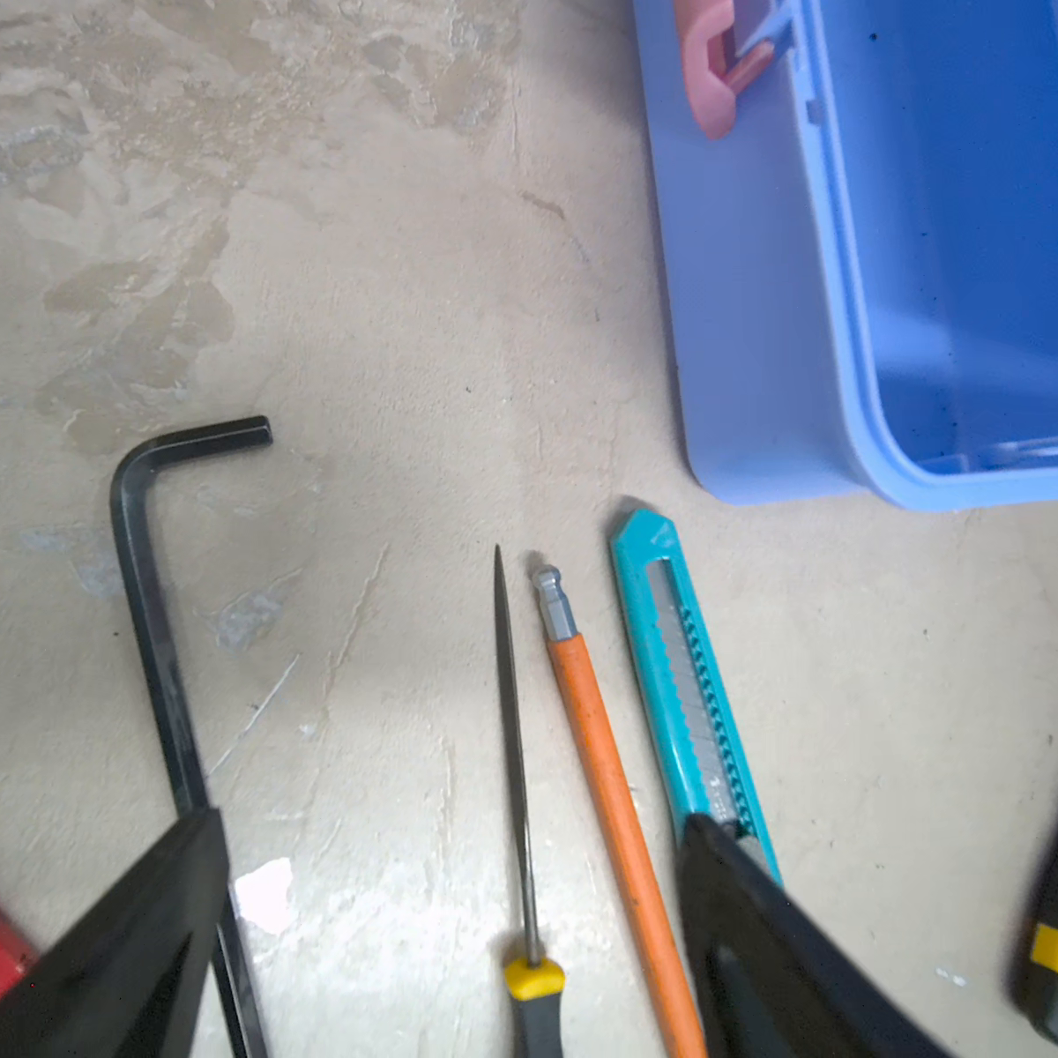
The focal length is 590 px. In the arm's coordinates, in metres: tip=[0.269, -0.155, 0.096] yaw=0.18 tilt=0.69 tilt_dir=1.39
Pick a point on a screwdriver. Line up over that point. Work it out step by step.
Screwdriver: at (534, 979)
Where the gripper would land: (359, 748)
Error right in the image: about 0.050 m
Error up in the image: about -0.061 m
Image right, in the arm's axes = (cos(yaw), sin(yaw)) = (cos(0.18), sin(0.18)) = (0.984, 0.179)
Image up, in the arm's axes = (-sin(yaw), cos(yaw)) = (-0.179, 0.984)
Move = error right * image right + error up * image up = 0.050 * (0.984, 0.179) + (-0.061) * (-0.179, 0.984) = (0.060, -0.051) m
Target = tip + move = (0.269, -0.155) + (0.060, -0.051) = (0.329, -0.206) m
Length of the move = sqrt(0.060^2 + (-0.051)^2) = 0.079 m
Lined up already (within 0.02 m)? 0.079 >= 0.02, so no
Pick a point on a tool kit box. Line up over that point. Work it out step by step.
Tool kit box: at (993, 218)
Where the gripper would land: (359, 748)
Error right in the image: about 0.236 m
Error up in the image: about 0.176 m
Image right, in the arm's axes = (cos(yaw), sin(yaw)) = (cos(0.18), sin(0.18)) = (0.984, 0.179)
Image up, in the arm's axes = (-sin(yaw), cos(yaw)) = (-0.179, 0.984)
Move = error right * image right + error up * image up = 0.236 * (0.984, 0.179) + 0.176 * (-0.179, 0.984) = (0.201, 0.215) m
Target = tip + move = (0.269, -0.155) + (0.201, 0.215) = (0.470, 0.060) m
Length of the move = sqrt(0.201^2 + 0.215^2) = 0.294 m
Lined up already (within 0.02 m)? 0.294 >= 0.02, so no
